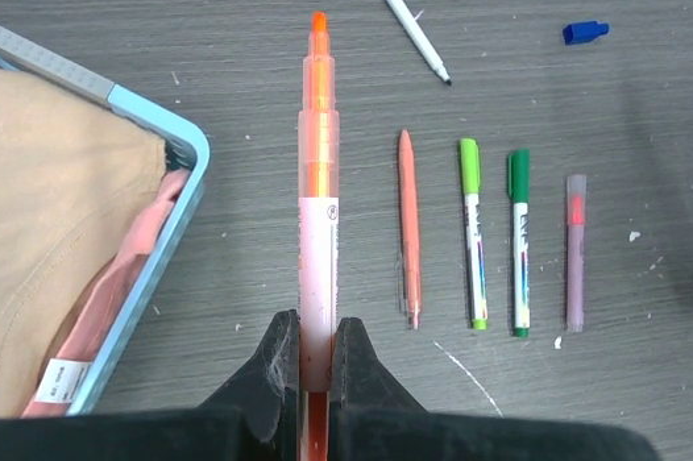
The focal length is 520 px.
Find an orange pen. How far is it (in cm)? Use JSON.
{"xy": [410, 228], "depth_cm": 37.2}
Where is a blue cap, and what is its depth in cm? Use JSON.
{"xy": [584, 34], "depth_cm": 40.1}
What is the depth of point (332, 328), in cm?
12.7
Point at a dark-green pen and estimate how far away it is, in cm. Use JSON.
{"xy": [518, 241], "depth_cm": 38.2}
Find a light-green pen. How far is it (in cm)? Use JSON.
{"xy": [473, 231], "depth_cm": 37.8}
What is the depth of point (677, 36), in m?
0.42
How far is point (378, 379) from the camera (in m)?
0.10
